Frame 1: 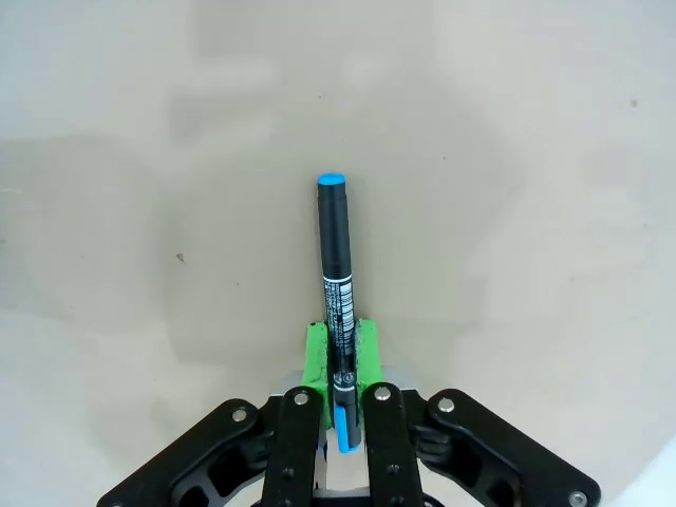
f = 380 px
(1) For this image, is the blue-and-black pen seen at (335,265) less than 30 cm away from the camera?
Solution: yes
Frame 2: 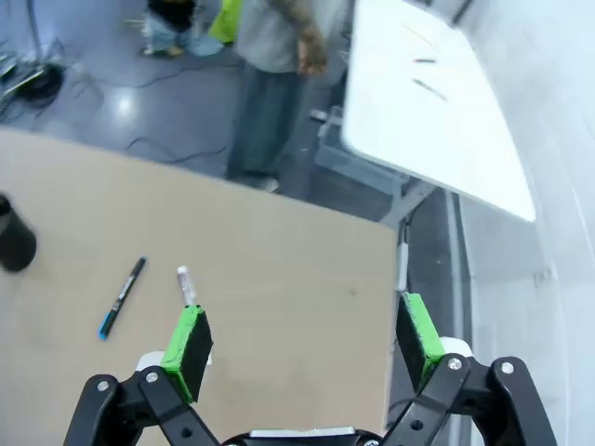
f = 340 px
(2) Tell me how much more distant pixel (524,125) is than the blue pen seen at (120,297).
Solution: It's 97.5 cm farther away.
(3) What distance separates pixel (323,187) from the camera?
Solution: Roughly 175.4 cm.
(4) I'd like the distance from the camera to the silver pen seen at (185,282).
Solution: About 46.1 cm.
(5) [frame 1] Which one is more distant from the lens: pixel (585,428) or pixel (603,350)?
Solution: Pixel (585,428) is more distant.
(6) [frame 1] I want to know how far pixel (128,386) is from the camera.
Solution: 15.8 cm.
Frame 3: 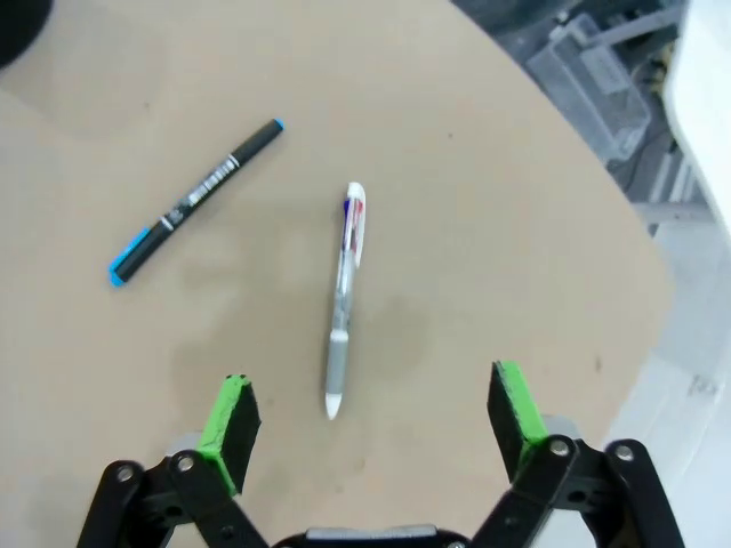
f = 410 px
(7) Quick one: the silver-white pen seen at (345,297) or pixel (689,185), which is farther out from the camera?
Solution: It's pixel (689,185).
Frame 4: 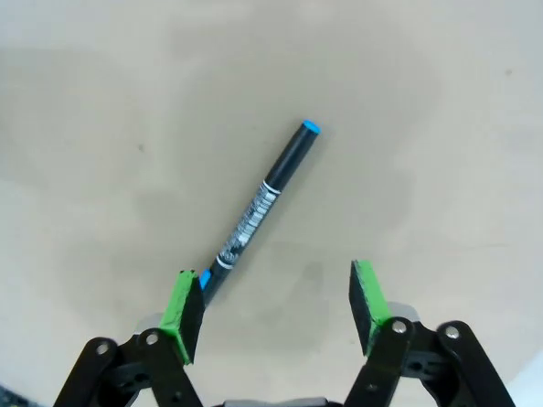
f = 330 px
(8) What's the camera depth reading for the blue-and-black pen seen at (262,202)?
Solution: I'd estimate 16.2 cm.
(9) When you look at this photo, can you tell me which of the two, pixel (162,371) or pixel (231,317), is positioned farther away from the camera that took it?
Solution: Pixel (231,317) is the farther one.
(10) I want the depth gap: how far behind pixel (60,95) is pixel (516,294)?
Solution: Pixel (516,294) is 9.0 cm farther back.
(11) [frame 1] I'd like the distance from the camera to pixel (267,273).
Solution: That's 14.0 cm.
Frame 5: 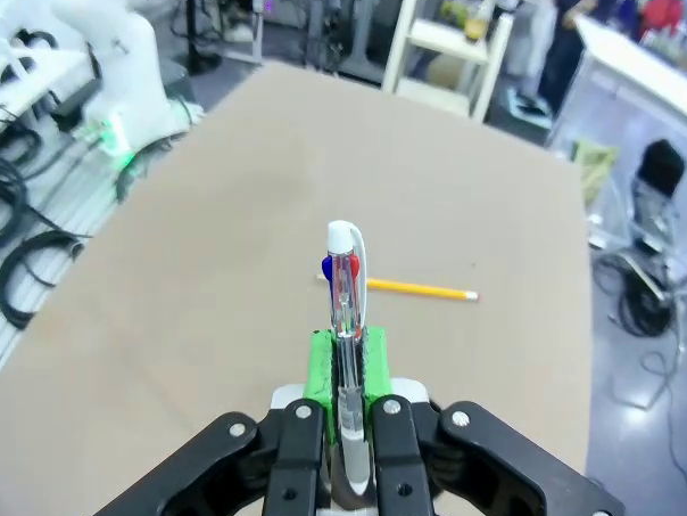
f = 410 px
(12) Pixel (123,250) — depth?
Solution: Close to 41.9 cm.
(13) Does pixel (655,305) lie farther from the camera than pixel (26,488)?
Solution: yes
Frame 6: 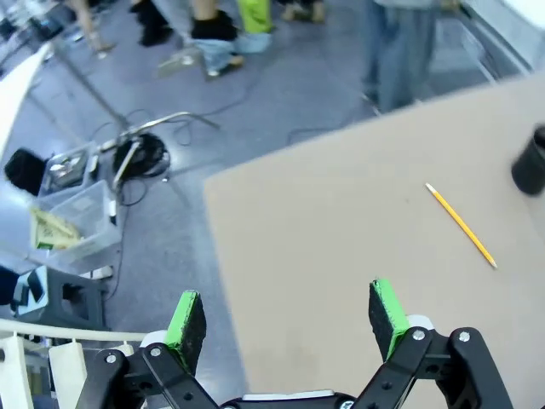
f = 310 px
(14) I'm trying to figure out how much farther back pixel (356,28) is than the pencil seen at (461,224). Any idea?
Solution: Just about 154.4 cm.
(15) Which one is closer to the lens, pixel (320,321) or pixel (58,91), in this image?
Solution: Pixel (320,321) is in front.
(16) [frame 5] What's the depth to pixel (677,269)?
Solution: Pixel (677,269) sits about 183.4 cm away.
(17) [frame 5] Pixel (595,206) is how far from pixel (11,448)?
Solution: Close to 245.5 cm.
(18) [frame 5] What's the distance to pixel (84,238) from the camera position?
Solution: About 57.6 cm.
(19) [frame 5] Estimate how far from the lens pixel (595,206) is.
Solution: I'd say 197.5 cm.
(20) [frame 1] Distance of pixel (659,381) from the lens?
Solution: About 21.2 cm from the camera.
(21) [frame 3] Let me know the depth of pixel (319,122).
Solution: It's about 24.4 cm away.
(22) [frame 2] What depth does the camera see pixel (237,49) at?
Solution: Somewhere near 89.6 cm.
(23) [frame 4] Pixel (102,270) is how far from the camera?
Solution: That's 19.0 cm.
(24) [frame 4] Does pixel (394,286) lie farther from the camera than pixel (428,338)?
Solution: yes
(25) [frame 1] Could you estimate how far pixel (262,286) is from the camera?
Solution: The camera is 14.2 cm from pixel (262,286).
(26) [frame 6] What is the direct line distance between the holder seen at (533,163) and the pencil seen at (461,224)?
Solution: 16.5 cm or so.
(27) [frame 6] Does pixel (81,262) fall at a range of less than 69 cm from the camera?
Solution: no
